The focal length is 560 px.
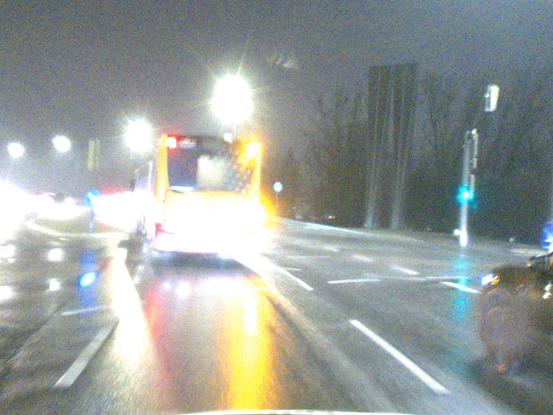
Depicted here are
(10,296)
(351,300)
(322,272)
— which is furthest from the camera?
(322,272)

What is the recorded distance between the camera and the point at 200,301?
12797 millimetres

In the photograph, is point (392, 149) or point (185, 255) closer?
point (185, 255)

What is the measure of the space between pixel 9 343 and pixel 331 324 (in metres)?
3.88

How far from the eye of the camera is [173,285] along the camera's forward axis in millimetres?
12648

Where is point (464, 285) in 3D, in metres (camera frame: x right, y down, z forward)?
(3.90, 1.54, 11.66)

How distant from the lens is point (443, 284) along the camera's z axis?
1208 centimetres

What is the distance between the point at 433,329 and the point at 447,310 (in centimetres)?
137

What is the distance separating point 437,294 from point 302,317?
3652 millimetres

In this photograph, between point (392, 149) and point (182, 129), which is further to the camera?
point (392, 149)

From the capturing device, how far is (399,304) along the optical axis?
937 cm

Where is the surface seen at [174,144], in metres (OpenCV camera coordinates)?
(-2.33, -1.38, 12.64)

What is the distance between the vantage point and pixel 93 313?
24.6ft

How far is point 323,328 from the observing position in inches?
283

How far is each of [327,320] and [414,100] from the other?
36.7m

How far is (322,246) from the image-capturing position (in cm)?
2137

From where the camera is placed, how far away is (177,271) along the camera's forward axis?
12.5 m

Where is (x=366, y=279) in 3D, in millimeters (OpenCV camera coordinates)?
(1985, 1513, 12315)

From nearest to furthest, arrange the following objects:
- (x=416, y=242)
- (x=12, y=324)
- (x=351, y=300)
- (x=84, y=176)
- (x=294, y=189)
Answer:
(x=12, y=324)
(x=351, y=300)
(x=84, y=176)
(x=416, y=242)
(x=294, y=189)

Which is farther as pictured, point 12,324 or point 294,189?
point 294,189

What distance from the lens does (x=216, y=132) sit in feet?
42.0

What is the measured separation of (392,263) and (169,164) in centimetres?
764

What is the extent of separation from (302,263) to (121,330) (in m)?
9.58
